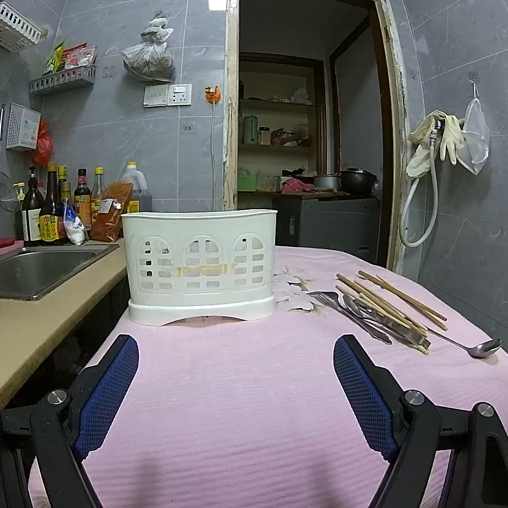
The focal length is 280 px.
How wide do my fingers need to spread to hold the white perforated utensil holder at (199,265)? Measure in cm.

12

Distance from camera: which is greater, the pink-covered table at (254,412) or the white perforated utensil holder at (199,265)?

white perforated utensil holder

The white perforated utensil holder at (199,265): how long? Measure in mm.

175

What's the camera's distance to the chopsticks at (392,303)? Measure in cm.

37

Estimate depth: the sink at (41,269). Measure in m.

0.71

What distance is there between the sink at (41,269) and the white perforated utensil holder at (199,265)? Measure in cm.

67

